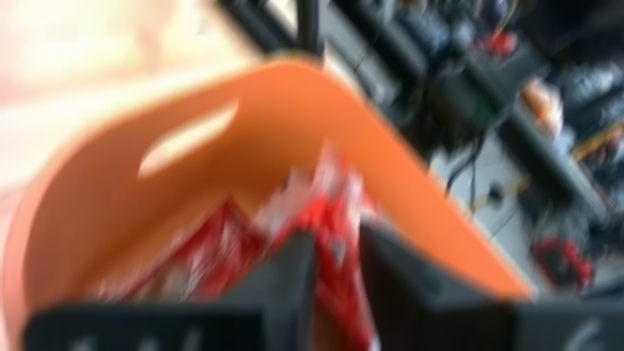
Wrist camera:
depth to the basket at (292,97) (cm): 18.4
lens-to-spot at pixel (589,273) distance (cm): 298.8
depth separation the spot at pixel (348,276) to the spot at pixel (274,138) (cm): 10.6
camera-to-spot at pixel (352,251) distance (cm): 10.6
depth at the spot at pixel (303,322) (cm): 6.8
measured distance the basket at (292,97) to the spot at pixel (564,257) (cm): 395.2
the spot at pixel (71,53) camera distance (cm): 22.0
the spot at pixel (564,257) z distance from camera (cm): 309.3
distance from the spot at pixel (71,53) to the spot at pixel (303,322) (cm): 25.6
